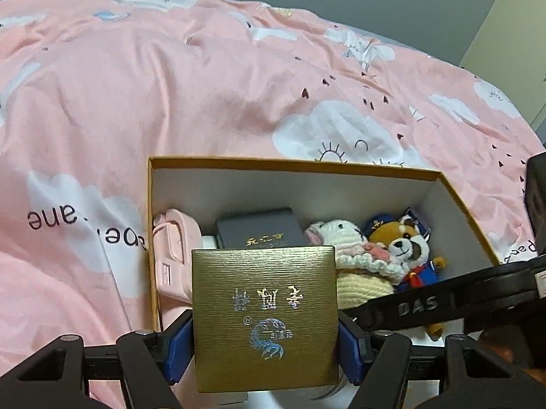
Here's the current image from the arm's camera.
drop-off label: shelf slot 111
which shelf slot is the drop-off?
The drop-off is shelf slot 111.
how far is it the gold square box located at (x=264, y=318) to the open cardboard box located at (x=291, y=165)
Around 7.2 inches
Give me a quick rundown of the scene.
The robot's wrist camera looks down at an open box sitting by pink bedding printed with clouds. Inside the box are soft toys, a pink item and a dark box. The black gripper is in front, with its blue-padded jaws around an item.
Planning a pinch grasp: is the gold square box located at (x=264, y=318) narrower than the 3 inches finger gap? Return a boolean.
True
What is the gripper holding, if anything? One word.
box
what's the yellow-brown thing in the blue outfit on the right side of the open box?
a stuffed toy bear
